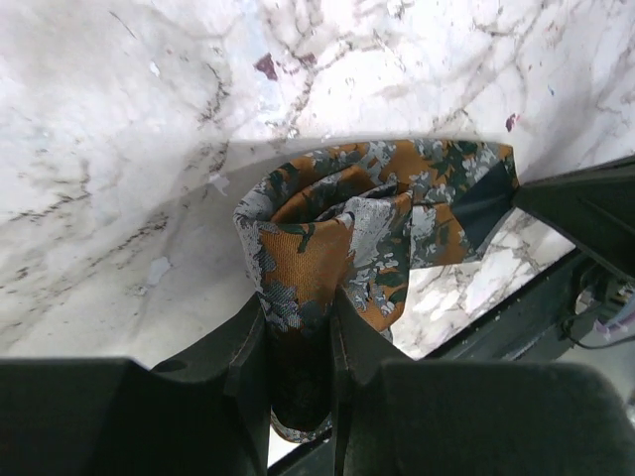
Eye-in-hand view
Tell which is farther away: point (x=412, y=257) or point (x=26, y=243).

point (x=412, y=257)

Where along the depth axis is point (x=92, y=93), counting from the camera, in cm? Just the number.

11.8

Checking: how far is point (x=540, y=277) from my camera right now, in cm? Just the number.

32.5

Is point (x=63, y=325) less than 7 centimeters away from where the picture was taken? Answer yes or no.

No

what is the distance from camera to point (x=496, y=86) minus the distance to point (x=248, y=41)
Report lengths in cm. Just the number.

7.1

What distance separates point (x=412, y=257) from point (x=92, y=93), in cm? Just the number.

16.0

